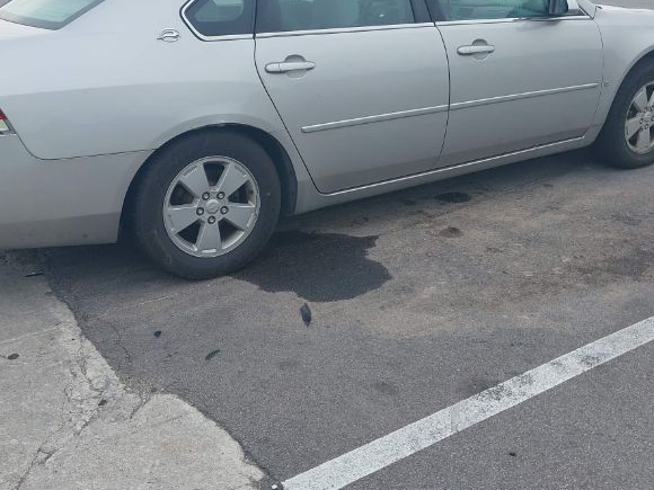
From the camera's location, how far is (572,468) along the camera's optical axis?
2621 millimetres

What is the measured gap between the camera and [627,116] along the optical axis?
5375 mm

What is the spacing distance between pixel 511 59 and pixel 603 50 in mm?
772

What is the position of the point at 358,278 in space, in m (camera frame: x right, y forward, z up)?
(0.15, 4.01, -0.16)

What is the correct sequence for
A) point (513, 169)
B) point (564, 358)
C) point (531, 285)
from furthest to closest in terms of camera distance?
point (513, 169)
point (531, 285)
point (564, 358)

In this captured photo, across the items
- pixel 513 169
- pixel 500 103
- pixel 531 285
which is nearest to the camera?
pixel 531 285

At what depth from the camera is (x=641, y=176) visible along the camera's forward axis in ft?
17.9

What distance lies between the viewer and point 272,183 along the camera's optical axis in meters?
4.01

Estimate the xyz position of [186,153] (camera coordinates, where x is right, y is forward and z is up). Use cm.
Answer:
(-63, 372, 41)

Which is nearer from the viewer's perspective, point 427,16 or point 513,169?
point 427,16

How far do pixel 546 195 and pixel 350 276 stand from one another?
1.70m

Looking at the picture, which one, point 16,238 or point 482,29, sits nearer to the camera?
point 16,238

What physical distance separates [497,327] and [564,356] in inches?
12.8

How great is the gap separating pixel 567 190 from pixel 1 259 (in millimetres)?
3332

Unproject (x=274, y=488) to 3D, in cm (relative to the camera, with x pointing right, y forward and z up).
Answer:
(-16, 253, -73)

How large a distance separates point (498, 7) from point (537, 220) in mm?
1224

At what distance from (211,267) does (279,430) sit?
1.32m

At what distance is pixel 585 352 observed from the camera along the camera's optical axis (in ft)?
10.8

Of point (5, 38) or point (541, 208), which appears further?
point (541, 208)

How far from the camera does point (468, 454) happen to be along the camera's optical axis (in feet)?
8.82

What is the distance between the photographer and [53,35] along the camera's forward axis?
3537 mm

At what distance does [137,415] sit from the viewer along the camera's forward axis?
2915 millimetres

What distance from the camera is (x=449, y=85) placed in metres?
4.44
